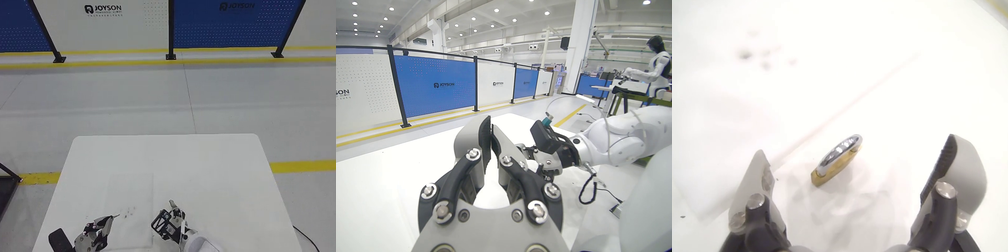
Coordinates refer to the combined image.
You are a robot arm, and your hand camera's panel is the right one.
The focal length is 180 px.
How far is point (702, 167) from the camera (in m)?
0.14
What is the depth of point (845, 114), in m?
0.18
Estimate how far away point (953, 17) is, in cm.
28.9
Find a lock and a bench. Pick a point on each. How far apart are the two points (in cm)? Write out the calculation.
Lock: at (838, 160), depth ≈ 13.4 cm
Bench: at (955, 66), depth ≈ 24.5 cm
Offset across the image ≈ 19.7 cm
Depth offset = 24.5 - 13.4 = 11.1 cm
Total distance = √(offset across the image² + depth offset²) = √(19.7² + 11.1²) = 22.6 cm
